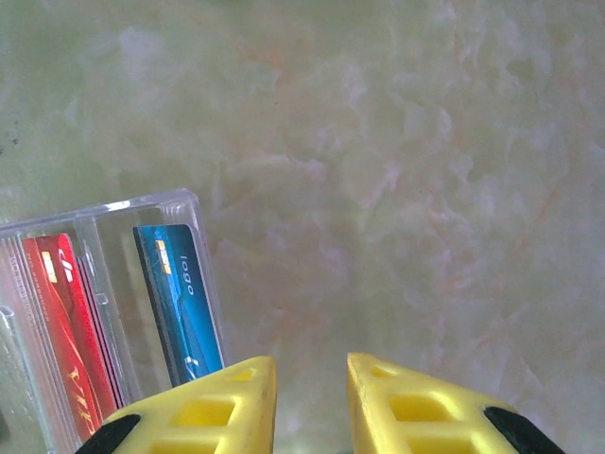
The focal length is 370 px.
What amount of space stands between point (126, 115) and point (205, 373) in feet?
0.347

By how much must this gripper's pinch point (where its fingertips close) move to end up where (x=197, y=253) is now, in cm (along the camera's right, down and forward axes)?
(-3.2, -2.9, 1.1)

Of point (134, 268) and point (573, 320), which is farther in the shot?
point (573, 320)

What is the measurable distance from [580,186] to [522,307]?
0.218ft

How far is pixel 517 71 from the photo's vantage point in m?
0.169

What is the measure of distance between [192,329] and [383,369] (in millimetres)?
62

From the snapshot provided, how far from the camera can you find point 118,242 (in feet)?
0.501

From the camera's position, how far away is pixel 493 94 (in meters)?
0.169

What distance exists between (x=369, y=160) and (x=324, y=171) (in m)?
0.021

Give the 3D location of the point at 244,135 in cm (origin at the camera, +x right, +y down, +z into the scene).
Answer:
(-2.6, -3.9, 15.6)

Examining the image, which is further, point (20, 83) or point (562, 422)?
point (562, 422)

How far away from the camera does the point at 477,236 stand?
0.175 m

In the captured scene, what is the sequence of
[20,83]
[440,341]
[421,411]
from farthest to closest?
1. [440,341]
2. [20,83]
3. [421,411]

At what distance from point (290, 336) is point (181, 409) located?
0.338 feet

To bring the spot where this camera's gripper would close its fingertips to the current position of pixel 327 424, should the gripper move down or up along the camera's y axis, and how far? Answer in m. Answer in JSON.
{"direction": "down", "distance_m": 0.058}

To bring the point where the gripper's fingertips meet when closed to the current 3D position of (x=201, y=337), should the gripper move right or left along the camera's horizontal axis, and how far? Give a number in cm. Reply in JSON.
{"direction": "left", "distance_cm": 3.3}

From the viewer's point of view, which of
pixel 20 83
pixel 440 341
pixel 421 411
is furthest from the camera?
pixel 440 341

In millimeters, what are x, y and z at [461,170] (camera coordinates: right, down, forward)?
(73, -26, 171)

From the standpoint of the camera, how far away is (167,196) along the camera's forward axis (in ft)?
0.498

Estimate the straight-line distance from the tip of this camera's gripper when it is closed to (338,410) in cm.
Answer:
9.9

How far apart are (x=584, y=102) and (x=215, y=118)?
174mm

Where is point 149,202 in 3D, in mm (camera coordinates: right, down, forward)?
(-64, -10, 152)

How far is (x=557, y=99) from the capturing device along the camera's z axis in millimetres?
173

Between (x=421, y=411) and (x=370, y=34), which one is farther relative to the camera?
(x=370, y=34)

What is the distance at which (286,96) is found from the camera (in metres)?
0.156

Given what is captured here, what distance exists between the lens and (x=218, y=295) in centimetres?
16.2

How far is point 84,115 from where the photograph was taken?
5.78 inches
